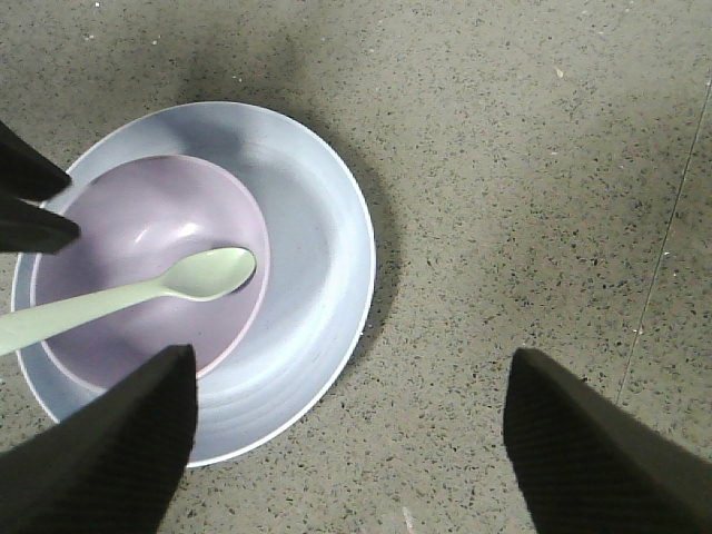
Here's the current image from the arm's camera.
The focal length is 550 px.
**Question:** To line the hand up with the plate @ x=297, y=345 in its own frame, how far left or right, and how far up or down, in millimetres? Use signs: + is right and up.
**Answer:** [-34, -101]

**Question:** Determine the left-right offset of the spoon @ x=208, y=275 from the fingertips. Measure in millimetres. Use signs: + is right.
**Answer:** -88

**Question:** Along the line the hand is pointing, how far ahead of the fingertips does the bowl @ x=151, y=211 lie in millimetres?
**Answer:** 231

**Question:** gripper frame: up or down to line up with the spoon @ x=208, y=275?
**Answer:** down

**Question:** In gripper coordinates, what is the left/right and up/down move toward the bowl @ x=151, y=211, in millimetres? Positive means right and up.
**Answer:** [-127, -34]

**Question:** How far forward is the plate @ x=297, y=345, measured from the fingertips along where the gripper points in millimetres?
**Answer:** 182

